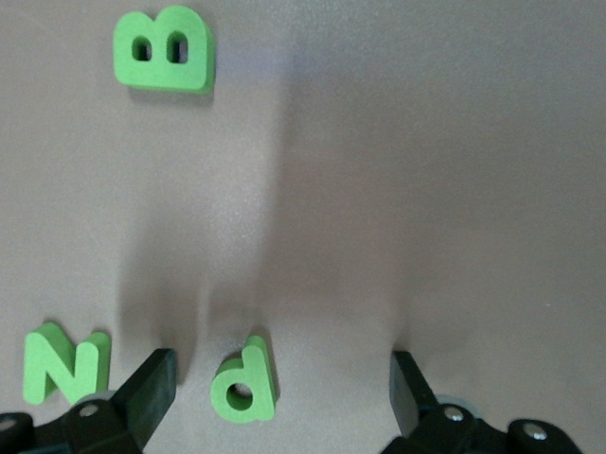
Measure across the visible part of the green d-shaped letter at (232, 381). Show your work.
True size ≈ 2.5 cm
Edges: (210, 386), (271, 375)
Size in the image = sqrt((271 - 210)^2 + (386 - 375)^2) = 62 px
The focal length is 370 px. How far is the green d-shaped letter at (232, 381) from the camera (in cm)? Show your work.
Depth = focal length * true size / size in the image = 370 * 2.5 / 62 = 14.9 cm
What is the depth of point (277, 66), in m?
0.125
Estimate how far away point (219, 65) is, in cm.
12.6
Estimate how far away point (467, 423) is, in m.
0.101
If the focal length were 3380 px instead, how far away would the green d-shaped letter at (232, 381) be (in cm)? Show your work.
Depth = focal length * true size / size in the image = 3380 * 2.5 / 62 = 136.3 cm
